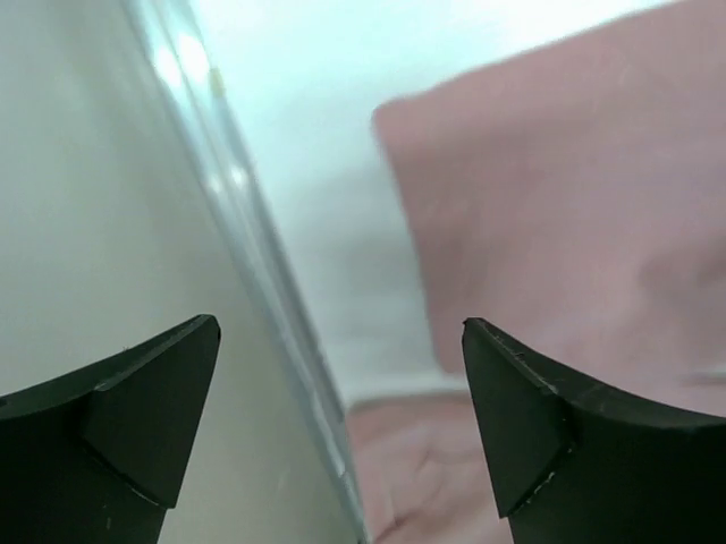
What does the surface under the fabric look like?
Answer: A smooth white surface
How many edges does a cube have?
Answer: A cube has twelve edges.
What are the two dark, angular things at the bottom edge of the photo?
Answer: They are the fingers of the gripper.
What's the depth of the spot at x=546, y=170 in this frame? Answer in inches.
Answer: about 9 in
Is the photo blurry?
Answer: Yes, the photo looks blurry.
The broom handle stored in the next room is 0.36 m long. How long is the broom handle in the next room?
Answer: 0.36 m
